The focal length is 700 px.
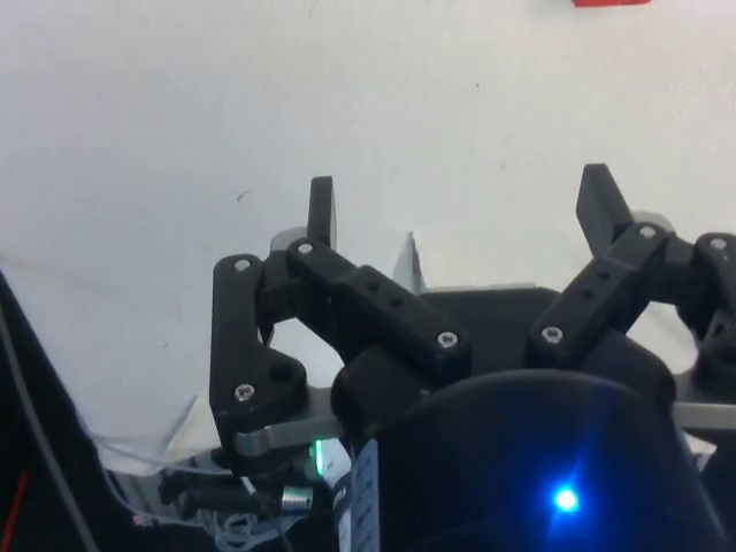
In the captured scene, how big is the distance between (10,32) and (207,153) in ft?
0.52

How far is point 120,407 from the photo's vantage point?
0.79m

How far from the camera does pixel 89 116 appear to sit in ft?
1.76

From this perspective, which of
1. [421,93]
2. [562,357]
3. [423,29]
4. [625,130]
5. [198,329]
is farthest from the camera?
[198,329]

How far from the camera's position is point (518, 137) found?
0.58m

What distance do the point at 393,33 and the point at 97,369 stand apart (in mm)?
470

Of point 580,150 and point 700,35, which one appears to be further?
point 580,150

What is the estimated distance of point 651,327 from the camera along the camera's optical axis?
77.7cm

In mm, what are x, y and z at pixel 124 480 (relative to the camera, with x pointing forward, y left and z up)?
(897, 312, -244)

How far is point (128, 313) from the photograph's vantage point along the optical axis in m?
0.69

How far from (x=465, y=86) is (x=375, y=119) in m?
0.07

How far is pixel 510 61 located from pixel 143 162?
0.30 metres

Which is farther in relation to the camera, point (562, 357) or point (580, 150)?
point (580, 150)

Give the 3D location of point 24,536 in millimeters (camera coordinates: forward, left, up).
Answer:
(1176, 576, -414)

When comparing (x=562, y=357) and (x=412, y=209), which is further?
(x=412, y=209)

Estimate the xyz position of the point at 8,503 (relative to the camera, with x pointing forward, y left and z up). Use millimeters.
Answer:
(1166, 598, -355)

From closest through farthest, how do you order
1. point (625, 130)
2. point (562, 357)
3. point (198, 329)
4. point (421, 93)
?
1. point (562, 357)
2. point (421, 93)
3. point (625, 130)
4. point (198, 329)

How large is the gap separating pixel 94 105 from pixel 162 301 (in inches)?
8.35

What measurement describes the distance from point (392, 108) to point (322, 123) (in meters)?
0.06

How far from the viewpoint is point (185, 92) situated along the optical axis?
1.734ft

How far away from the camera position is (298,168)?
0.58m

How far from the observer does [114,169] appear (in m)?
0.57

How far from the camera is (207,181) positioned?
585 mm
